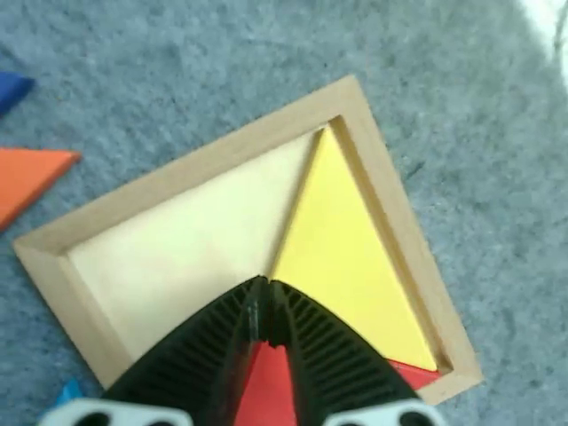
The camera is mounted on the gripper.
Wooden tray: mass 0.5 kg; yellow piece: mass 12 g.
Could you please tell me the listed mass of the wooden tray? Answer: 0.5 kg
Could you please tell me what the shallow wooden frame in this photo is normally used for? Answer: It is normally used to hold flat puzzle pieces that fit together inside it.
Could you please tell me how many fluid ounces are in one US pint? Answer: There are 16 US fluid ounces in one US pint.
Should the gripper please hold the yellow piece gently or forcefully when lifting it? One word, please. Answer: Gently
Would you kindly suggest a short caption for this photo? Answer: Robot gripper over a colourful shape puzzle
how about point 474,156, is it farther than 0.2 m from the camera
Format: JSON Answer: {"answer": false}
